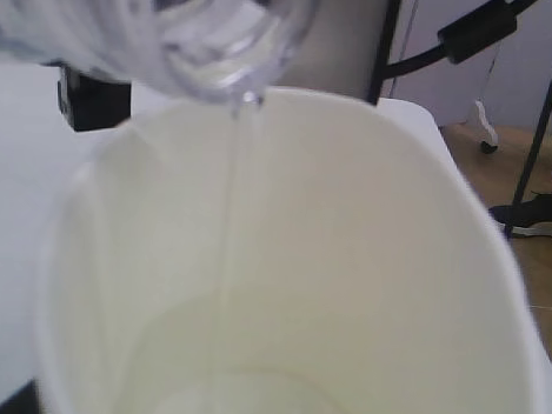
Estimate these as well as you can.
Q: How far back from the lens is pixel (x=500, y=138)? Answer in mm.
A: 2355 mm
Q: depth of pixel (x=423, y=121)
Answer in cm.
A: 52.5 cm
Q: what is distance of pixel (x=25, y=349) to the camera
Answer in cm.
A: 26.6 cm
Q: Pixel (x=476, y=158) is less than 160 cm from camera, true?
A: no
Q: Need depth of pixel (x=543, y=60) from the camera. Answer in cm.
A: 220.2 cm
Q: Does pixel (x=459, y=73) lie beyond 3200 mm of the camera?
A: no
